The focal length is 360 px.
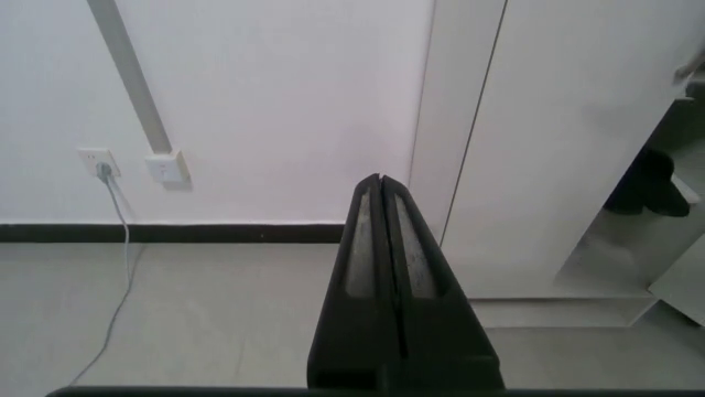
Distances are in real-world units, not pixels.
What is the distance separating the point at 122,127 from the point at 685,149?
120.1 centimetres

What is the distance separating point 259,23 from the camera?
67.6cm

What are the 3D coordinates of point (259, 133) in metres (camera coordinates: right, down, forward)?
(-0.208, -0.163, 0.823)

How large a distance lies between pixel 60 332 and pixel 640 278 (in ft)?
4.537

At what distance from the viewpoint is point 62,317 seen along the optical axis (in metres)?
0.875

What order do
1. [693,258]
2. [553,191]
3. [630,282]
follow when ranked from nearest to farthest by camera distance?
[553,191]
[693,258]
[630,282]

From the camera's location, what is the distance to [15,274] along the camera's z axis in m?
0.943

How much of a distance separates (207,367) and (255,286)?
0.221 m

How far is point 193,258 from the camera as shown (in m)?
0.997

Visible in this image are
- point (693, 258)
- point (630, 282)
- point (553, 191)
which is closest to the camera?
point (553, 191)

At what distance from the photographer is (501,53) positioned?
16.78 inches

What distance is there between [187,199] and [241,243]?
19.6cm

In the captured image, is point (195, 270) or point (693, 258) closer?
point (693, 258)

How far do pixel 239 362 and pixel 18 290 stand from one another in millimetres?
626

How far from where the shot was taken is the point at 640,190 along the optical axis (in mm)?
718

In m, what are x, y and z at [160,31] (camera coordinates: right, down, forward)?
(-0.363, -0.333, 0.678)

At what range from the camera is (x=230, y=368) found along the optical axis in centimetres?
81.2

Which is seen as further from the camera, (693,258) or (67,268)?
(67,268)

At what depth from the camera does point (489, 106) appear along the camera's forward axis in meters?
0.473

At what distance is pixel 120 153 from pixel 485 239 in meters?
0.838

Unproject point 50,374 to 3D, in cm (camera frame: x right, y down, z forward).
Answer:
(-66.7, 37.8, 78.9)

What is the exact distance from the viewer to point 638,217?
821mm
